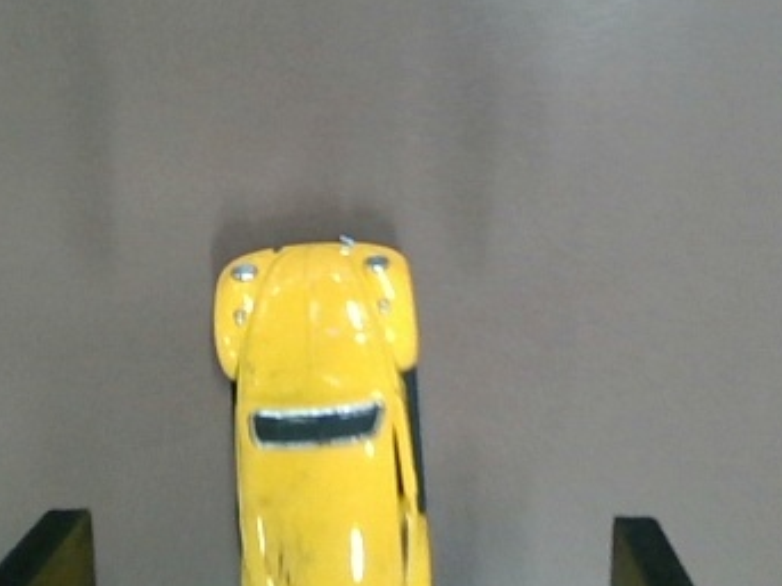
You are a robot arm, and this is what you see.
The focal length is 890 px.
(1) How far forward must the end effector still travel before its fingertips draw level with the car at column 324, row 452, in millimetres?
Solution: About 29mm, forward only.
